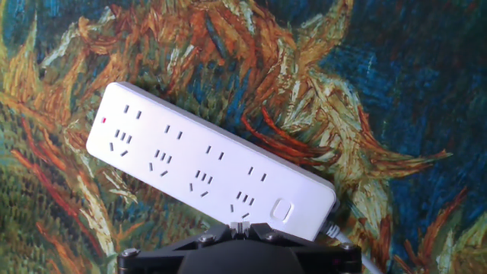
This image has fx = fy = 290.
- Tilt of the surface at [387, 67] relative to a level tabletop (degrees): 0
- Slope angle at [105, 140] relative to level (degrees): 1
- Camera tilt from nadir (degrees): 16
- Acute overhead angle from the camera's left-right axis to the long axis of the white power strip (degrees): 24
